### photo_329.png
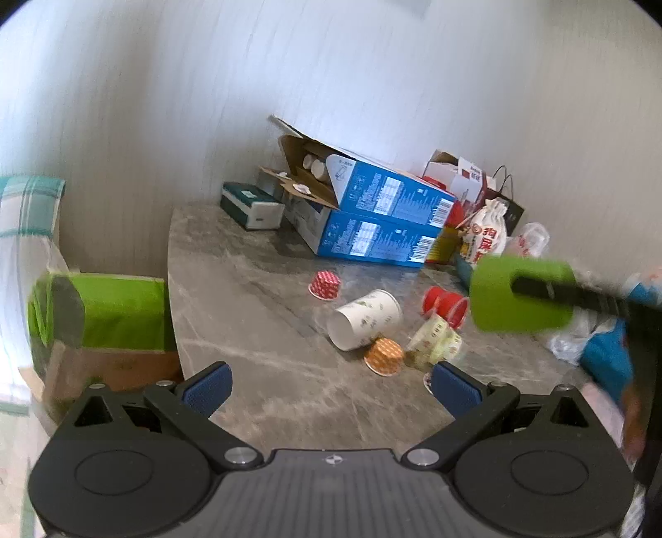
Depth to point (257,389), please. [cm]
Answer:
29.1
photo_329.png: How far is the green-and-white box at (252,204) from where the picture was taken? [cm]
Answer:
58.2
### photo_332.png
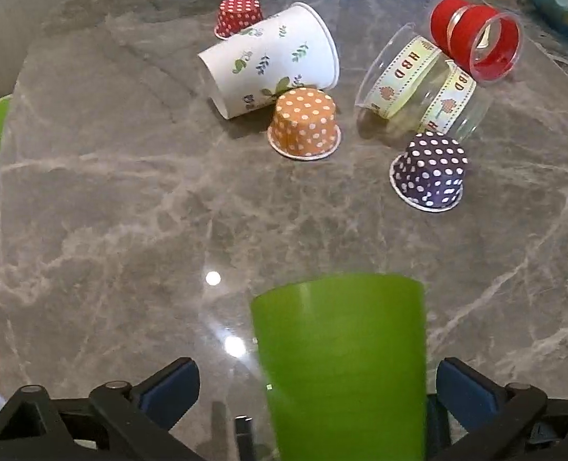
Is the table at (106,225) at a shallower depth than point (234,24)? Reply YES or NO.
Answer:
YES.
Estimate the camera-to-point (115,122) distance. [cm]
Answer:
27.5
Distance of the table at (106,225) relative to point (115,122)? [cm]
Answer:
9.5
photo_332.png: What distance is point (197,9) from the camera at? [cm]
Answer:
37.1
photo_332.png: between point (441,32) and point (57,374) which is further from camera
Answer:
point (441,32)
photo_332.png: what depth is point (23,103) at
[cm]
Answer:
30.1
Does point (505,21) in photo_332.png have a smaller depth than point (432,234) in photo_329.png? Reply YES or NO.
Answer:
YES.
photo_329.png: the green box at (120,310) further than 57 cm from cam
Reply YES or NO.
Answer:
NO.
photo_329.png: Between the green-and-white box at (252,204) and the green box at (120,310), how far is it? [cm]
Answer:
34.0
